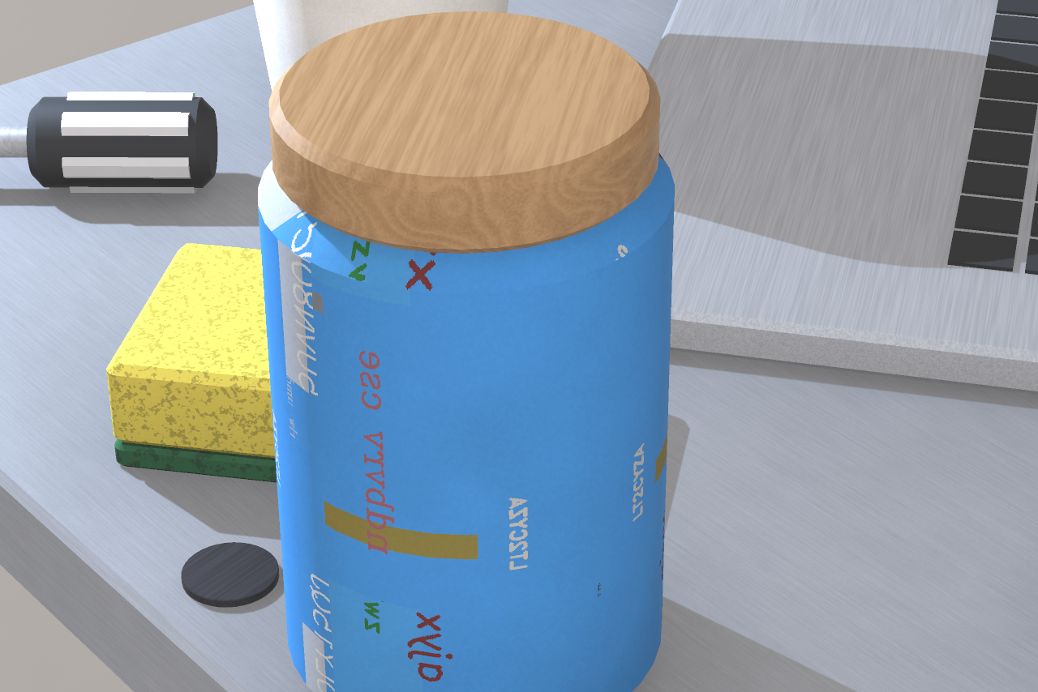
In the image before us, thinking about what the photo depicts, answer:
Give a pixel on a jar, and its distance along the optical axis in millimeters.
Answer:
(469, 356), 449 millimeters

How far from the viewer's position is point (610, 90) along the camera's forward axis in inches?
18.26

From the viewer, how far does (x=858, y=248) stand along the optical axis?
25.50 inches

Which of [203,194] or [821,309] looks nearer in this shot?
[821,309]

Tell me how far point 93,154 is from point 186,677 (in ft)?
0.637

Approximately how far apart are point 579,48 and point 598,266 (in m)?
0.051

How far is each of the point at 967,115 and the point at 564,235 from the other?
29.2 centimetres

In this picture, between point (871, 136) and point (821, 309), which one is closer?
point (821, 309)

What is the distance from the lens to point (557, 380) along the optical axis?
1.498 feet

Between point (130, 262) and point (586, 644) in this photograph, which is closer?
point (586, 644)

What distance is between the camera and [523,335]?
1.473ft

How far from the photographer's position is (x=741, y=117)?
0.709 m

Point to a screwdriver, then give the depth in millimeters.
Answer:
(118, 142), 684 millimeters

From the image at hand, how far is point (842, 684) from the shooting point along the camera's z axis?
0.522m

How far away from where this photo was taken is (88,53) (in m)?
1.044

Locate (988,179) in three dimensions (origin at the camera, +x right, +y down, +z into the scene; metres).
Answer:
(0.123, -0.044, 0.676)

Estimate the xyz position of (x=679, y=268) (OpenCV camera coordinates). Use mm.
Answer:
(40, -19, 640)

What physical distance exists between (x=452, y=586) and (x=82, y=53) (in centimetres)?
61.1

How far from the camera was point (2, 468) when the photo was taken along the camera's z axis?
0.589 metres
